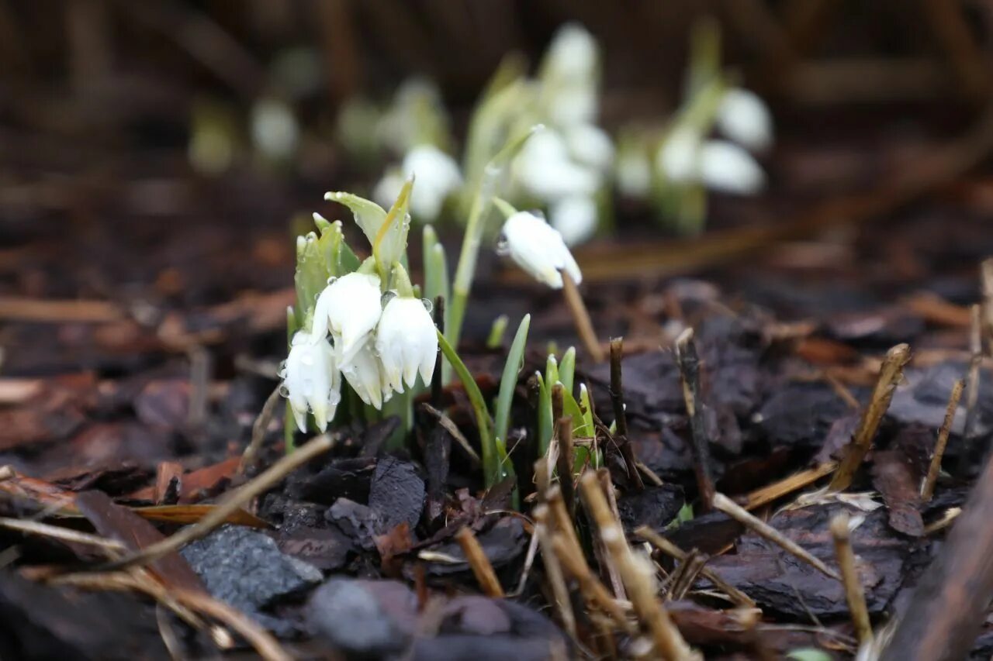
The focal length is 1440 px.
Operator: What's the grasp width for the snowdrop flower cluster @ (x=358, y=320)?
Robot: 0.028m
Operator: how long is the snowdrop flower cluster @ (x=358, y=320) actually, not in the image
Robot: 0.053m
Operator: How wide does the white snowdrop flower @ (x=312, y=380) measure?
Robot: 0.011m
Operator: Could you tell me whether the dark stone on ground @ (x=248, y=571) would fit into a gap 0.04m wide? Reply YES or NO.
Robot: YES
Operator: Along whichever side is longest, how long is the white snowdrop flower @ (x=312, y=380)?
Robot: 0.020m
